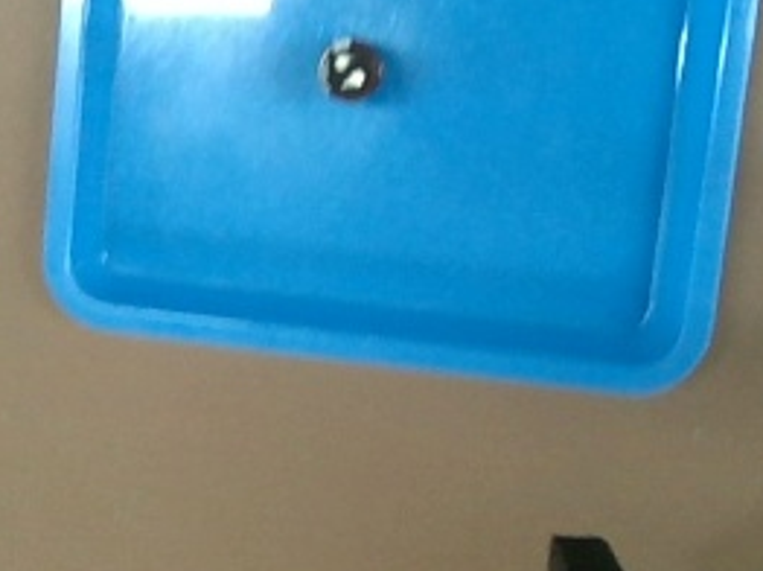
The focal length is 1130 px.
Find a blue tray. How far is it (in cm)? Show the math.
Location: (514, 211)
Opposite edges: (63, 46), (737, 127)
Size in the image = sqrt((737 - 63)^2 + (127 - 46)^2) = 679 px
Real size: about 33.3 cm
Distance = focal length * real size / size in the image = 1130 * 33.3 / 679 = 55.4 cm
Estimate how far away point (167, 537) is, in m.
0.62
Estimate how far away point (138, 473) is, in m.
0.62
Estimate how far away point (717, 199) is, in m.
0.54
